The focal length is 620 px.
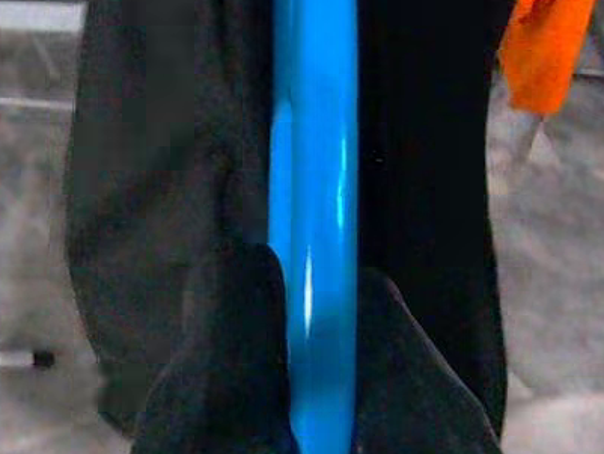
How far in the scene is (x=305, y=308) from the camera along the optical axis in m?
0.063

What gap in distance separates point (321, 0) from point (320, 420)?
0.045m

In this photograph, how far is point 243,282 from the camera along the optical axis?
0.253 ft

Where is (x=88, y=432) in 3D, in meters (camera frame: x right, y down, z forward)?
(-0.293, 0.281, 0.808)

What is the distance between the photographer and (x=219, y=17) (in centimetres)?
10.6

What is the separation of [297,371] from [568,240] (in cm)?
114.3

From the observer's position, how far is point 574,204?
1165 millimetres

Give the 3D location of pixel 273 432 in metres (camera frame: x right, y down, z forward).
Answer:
(-0.003, 0.020, 0.060)

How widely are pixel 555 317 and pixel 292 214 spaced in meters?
1.022

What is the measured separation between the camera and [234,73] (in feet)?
0.331

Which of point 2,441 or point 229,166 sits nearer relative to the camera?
point 229,166

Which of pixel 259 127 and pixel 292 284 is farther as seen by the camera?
pixel 259 127

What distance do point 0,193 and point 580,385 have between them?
103.8 centimetres

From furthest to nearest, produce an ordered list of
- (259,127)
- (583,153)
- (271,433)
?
(583,153), (259,127), (271,433)

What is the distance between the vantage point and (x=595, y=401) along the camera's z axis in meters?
0.901

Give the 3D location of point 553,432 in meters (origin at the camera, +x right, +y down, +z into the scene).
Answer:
(0.344, 0.282, 0.865)

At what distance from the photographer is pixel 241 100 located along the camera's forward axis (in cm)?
10.1

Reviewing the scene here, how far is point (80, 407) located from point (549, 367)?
686 mm

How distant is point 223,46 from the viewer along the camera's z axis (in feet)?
0.339

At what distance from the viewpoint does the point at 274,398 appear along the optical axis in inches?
2.49

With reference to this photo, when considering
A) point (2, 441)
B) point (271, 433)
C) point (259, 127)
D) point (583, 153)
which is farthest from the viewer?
point (583, 153)

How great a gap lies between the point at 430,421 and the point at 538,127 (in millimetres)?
1355
